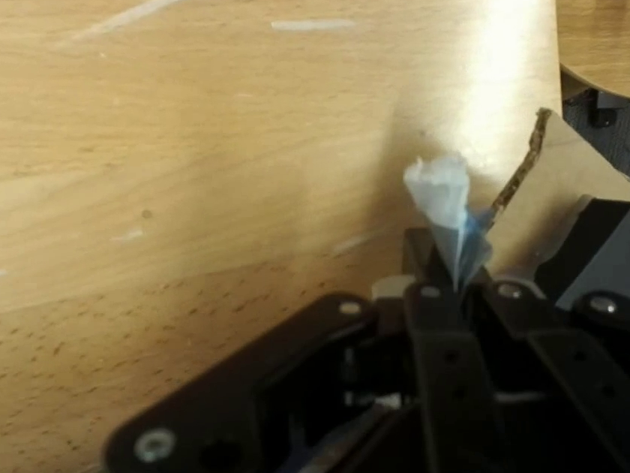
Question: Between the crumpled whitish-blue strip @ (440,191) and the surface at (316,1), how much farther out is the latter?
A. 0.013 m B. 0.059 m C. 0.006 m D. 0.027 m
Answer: B.

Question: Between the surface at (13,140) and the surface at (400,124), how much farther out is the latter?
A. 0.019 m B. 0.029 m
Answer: B.

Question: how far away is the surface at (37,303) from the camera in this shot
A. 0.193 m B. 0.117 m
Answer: A.

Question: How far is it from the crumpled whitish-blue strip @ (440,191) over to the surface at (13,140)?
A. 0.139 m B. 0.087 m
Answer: A.

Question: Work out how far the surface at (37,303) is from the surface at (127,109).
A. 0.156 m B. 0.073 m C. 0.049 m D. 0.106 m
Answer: B.

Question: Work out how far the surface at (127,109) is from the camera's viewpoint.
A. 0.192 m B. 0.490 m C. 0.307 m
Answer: A.

